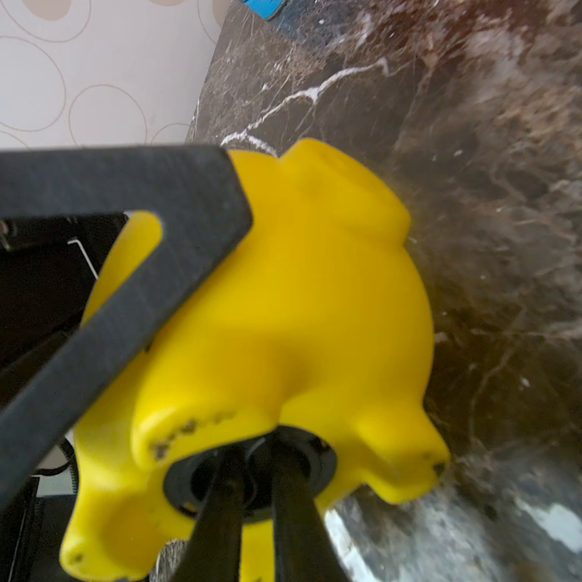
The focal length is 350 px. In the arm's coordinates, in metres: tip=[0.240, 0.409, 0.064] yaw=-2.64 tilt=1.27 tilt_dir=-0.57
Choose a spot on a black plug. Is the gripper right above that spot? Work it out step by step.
Black plug: at (188, 486)
Where the gripper would land: (260, 468)
Error right in the image ≈ 0.001 m
Error up in the image ≈ -0.004 m
Image right, in the arm's axes = (cos(yaw), sin(yaw)) = (cos(-2.64), sin(-2.64)) = (-0.877, -0.481)
Image up, in the arm's axes = (-sin(yaw), cos(yaw)) = (0.481, -0.877)
Move = error right × image right + error up × image up = 0.001 × (-0.877, -0.481) + (-0.004) × (0.481, -0.877) = (-0.003, 0.003) m
Target = tip + move = (0.240, 0.409) + (-0.003, 0.003) = (0.237, 0.412) m
Length of the move = √((-0.003)² + 0.003²) = 0.004 m
Lined up (within 0.02 m)? 0.004 < 0.02, so yes
